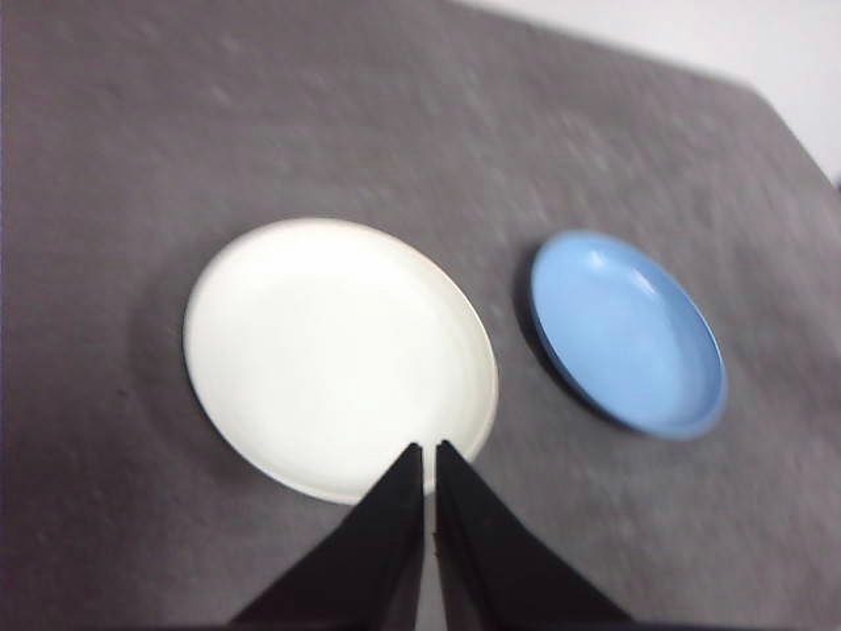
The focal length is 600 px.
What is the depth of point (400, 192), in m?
0.511
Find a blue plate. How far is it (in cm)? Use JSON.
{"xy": [626, 335], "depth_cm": 53.5}
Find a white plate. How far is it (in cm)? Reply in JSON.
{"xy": [337, 351], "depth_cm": 39.6}
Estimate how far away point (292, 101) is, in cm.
50.9
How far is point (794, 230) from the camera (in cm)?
82.5
